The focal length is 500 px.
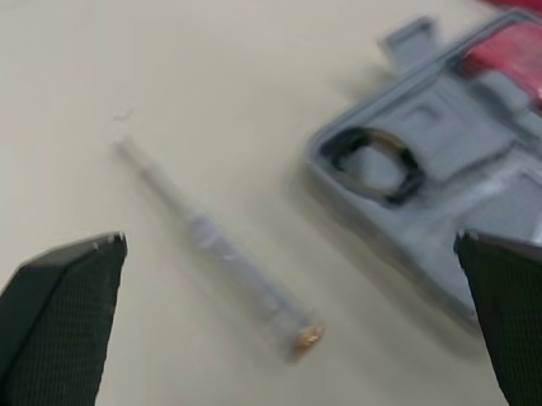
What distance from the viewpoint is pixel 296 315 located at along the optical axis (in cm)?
19.2

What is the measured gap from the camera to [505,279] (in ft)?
0.28

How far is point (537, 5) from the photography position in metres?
0.34

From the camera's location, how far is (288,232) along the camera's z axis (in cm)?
21.7

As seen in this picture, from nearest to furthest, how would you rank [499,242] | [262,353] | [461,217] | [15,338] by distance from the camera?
[15,338], [499,242], [262,353], [461,217]

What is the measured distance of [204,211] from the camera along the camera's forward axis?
21.9 cm

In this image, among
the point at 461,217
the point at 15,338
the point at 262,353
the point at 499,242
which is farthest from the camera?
the point at 461,217

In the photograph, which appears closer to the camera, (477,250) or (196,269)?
(477,250)

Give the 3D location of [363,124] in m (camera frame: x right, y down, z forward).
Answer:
(0.044, -0.038, 0.242)

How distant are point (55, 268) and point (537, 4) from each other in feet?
1.21

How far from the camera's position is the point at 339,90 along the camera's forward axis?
276 millimetres

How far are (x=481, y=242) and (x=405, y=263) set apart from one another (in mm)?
115

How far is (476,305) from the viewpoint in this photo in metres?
0.10

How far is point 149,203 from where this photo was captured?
22.0 cm

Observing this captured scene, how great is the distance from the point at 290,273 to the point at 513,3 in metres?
0.27

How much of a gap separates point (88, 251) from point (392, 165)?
0.17 m

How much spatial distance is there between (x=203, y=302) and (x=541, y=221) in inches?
6.01

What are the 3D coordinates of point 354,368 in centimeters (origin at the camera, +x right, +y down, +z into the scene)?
(3.0, 6.1, 18.3)

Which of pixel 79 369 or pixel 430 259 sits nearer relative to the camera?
pixel 79 369

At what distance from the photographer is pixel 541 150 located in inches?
9.69

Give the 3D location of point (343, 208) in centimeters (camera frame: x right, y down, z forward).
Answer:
(3.2, 0.3, 22.2)

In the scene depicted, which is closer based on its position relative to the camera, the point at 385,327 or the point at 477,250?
the point at 477,250

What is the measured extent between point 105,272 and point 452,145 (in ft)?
0.64
